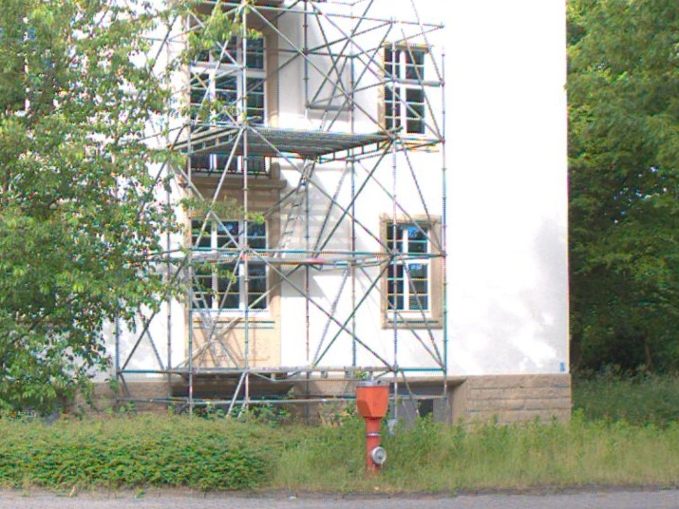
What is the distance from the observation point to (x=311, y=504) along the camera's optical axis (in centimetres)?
1606

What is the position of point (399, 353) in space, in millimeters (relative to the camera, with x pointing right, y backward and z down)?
(1220, -32061, 1952)

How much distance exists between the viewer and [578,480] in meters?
17.7

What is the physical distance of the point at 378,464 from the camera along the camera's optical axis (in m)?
18.0

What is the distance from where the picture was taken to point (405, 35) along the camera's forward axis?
107 ft

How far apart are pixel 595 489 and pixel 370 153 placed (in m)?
15.3

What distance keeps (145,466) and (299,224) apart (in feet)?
47.2

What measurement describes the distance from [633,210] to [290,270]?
1561 cm

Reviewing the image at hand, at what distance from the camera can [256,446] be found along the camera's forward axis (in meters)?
17.2

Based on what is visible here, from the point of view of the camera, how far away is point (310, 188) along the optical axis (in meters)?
31.2

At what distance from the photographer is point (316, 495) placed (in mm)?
16832

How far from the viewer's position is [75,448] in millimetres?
17191

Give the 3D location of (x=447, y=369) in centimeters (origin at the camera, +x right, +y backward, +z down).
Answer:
(227, -3272, 232)

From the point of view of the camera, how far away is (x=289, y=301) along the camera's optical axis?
1213 inches

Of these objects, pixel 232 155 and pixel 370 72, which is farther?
pixel 370 72

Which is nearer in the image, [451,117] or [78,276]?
[78,276]

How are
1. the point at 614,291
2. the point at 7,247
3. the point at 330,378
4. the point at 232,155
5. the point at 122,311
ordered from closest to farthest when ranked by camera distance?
the point at 7,247 → the point at 122,311 → the point at 232,155 → the point at 330,378 → the point at 614,291

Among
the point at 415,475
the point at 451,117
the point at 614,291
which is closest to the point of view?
the point at 415,475

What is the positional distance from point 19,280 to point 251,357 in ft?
35.1

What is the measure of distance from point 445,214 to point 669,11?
931 cm

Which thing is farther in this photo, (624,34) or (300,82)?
(300,82)

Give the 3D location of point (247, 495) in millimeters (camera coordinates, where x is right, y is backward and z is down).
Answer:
(-1006, -16774, 2522)

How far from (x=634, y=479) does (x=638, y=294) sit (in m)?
29.9
